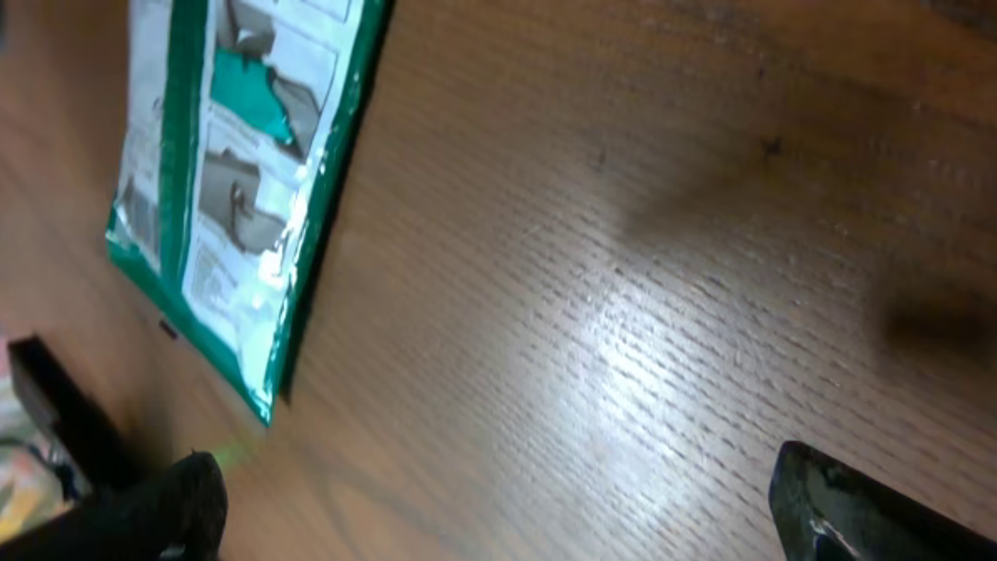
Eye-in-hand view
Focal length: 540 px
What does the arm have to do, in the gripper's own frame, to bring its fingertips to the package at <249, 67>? left: 8.0 centimetres, up: 6.7 centimetres, forward: 12.2 centimetres
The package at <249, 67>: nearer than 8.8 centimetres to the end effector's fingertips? no
